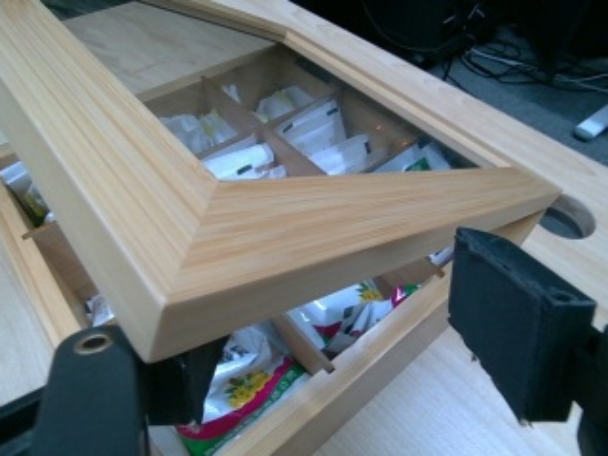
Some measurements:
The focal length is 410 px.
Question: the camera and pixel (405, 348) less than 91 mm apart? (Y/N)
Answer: N

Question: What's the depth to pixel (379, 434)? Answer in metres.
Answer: 0.214 m

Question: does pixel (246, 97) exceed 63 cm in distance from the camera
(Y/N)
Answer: N

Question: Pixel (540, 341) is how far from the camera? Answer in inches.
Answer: 2.7 in

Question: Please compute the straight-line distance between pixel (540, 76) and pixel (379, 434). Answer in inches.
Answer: 73.6 in

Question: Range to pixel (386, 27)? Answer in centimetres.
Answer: 156.9 cm

